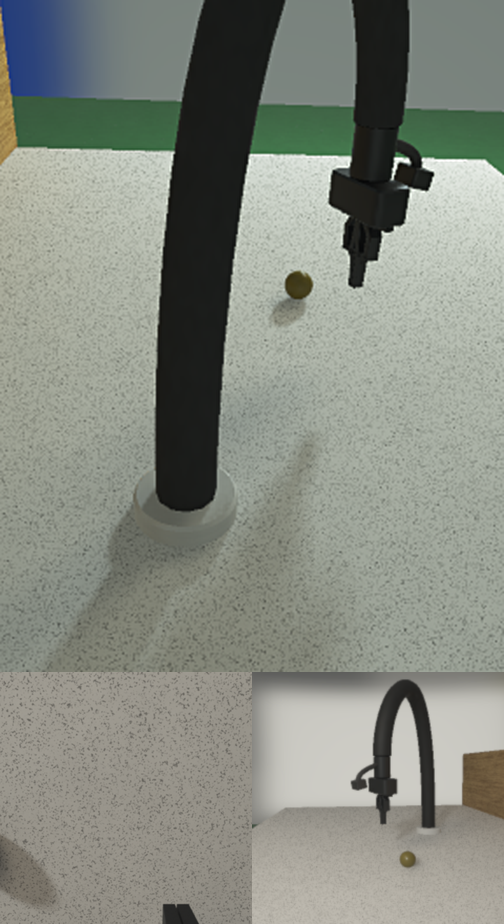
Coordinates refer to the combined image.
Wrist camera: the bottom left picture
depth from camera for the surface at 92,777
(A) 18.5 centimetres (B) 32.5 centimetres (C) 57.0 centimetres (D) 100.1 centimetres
(A)

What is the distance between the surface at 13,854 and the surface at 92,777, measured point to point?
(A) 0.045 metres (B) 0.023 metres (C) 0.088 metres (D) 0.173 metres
(C)

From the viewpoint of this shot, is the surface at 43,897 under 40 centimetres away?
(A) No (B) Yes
(B)

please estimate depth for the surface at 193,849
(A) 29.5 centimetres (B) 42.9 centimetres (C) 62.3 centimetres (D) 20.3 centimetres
(D)

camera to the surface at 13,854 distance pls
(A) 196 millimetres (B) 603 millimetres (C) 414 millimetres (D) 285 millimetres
(A)

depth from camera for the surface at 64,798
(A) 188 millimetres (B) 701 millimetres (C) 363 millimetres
(A)

